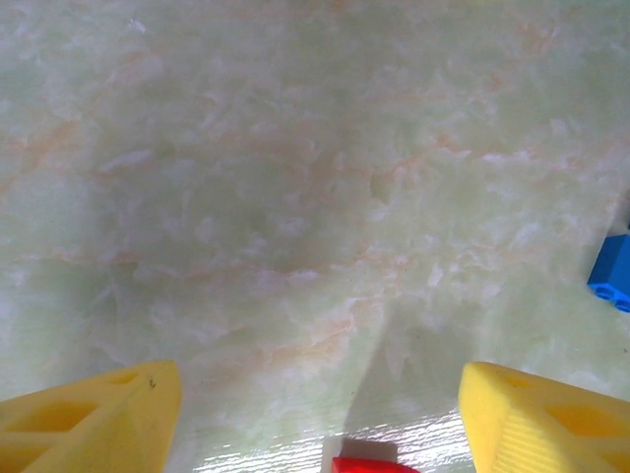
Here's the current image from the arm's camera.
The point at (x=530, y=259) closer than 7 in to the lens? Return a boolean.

False

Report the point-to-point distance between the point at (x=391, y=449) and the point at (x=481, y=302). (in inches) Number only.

4.1

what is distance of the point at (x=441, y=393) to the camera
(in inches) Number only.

9.1

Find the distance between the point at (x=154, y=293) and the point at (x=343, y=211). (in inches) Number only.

4.7

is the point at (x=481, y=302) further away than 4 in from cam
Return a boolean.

True

